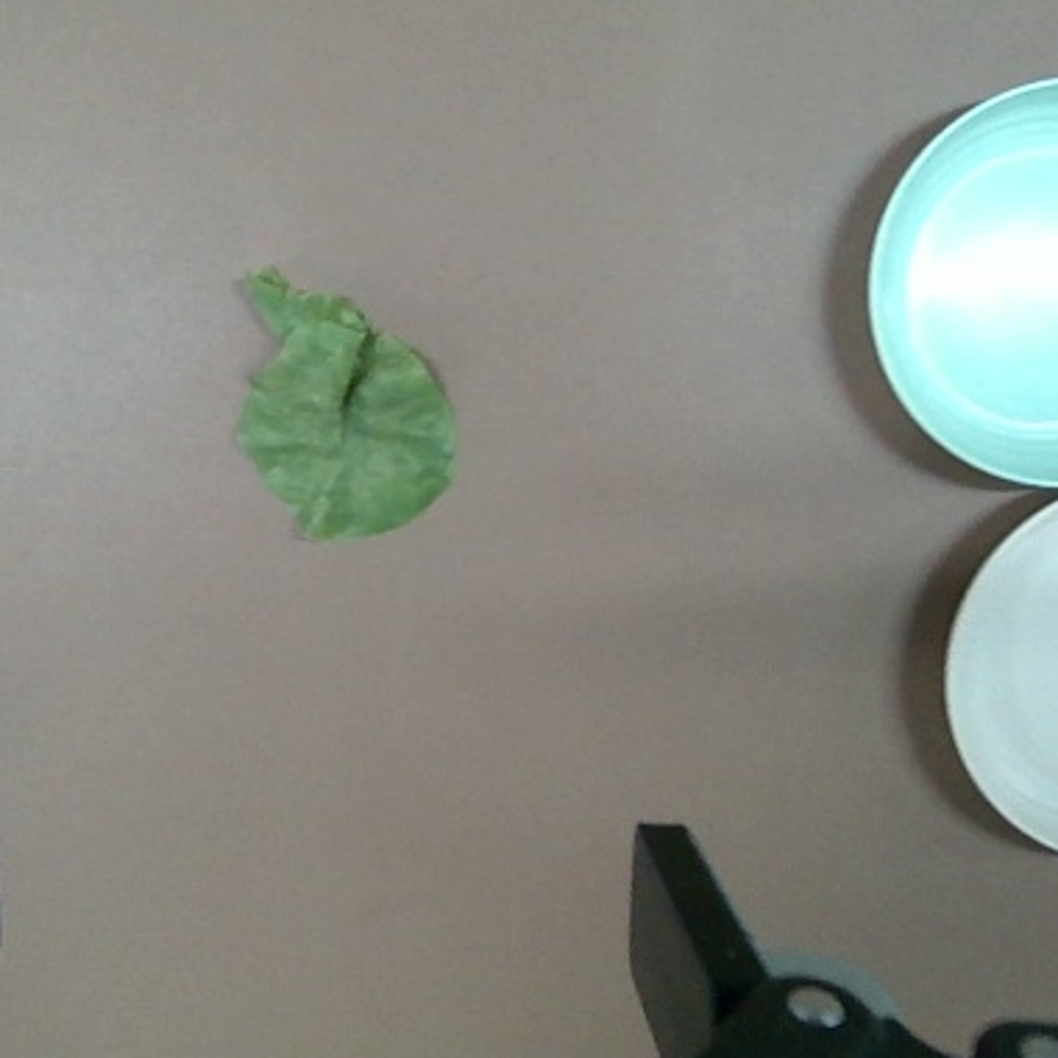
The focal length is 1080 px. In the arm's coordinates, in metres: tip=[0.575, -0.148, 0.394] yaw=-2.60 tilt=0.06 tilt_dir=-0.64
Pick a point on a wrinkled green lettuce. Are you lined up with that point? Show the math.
Wrinkled green lettuce: pixel (352, 416)
Spot straight below the gripper: (382, 560)
Error right in the picture ≈ -0.014 m
Error up in the picture ≈ 0.075 m
Picture right, in the arm's axes = (cos(yaw), sin(yaw)) = (cos(-2.60), sin(-2.60)) = (-0.857, -0.516)
Picture up, in the arm's axes = (-sin(yaw), cos(yaw)) = (0.516, -0.857)
Move = error right × picture right + error up × picture up = -0.014 × (-0.857, -0.516) + 0.075 × (0.516, -0.857) = (0.051, -0.057) m
Goal = tip + move = (0.575, -0.148) + (0.051, -0.057) = (0.626, -0.205) m
Distance to move = √(0.051² + (-0.057)²) = 0.076 m
Lined up (within 0.02 m)? 0.076 ≥ 0.02, so no
